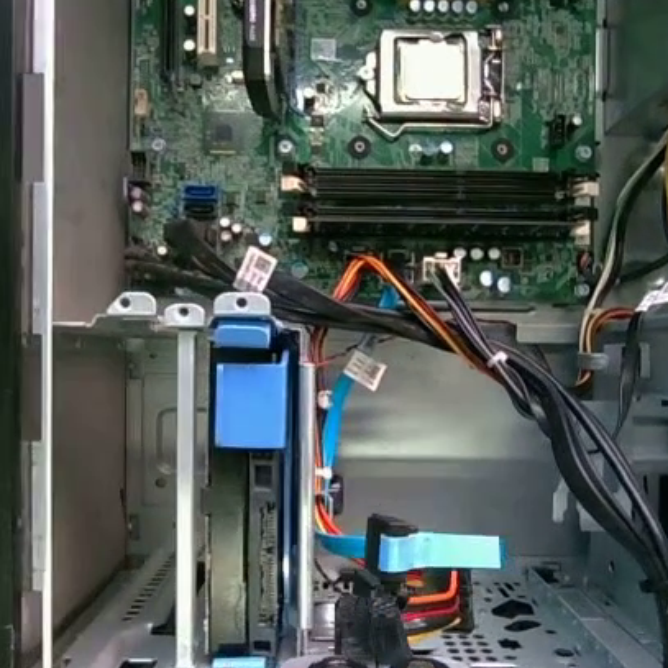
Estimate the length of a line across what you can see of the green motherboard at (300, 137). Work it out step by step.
Real size ≈ 24.2 cm
Opposite edges: (132, 137), (594, 137)
Apparent size = 594 - 132 = 462 px
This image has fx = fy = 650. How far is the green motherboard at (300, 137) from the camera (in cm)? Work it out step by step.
Depth = focal length × real size / apparent size = 650 × 24.2 / 462 = 34.0 cm
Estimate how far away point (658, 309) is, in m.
0.274
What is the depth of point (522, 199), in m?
0.334
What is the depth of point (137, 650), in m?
0.221
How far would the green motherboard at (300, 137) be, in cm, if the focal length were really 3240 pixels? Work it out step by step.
Depth = focal length × real size / apparent size = 3240 × 24.2 / 462 = 169.7 cm
